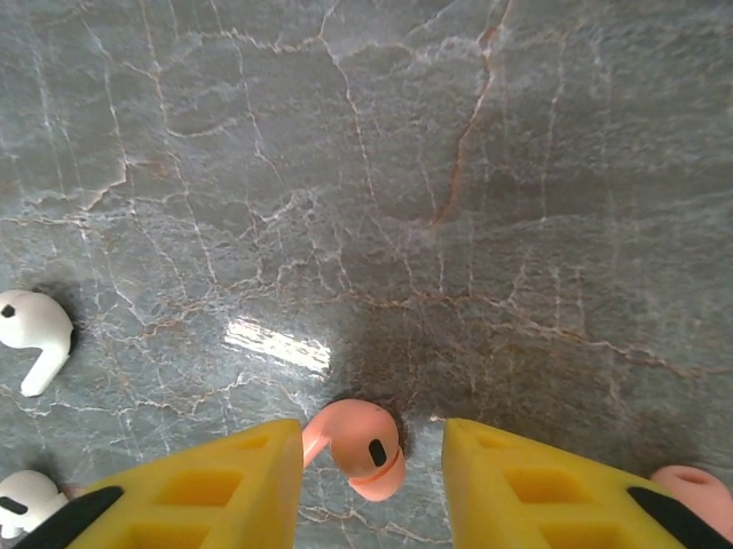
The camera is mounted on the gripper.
i need the depth for pixel (245,376)
Report lengths in cm. 11.2
Next, the distance between the counter near (458,172) and pixel (472,500). Report lengths in cm. 5.7
Estimate the distance that separates pixel (83,400) and the coral earbud near (361,448). Report lengths in cm. 9.3
Tell me how far into the scene the coral earbud near (361,448) sits, measured from the camera. Report lengths in cm. 9.1
What's the as-the-crow-flies distance from pixel (245,376) to pixel (64,175) in cm? 7.0
What's the as-the-crow-flies distance from pixel (91,319) to pixel (538,65) in cm? 12.6
distance camera the counter near (458,172)
Report lengths in cm. 8.5
Distance of pixel (244,400) from the lens in cm? 11.3
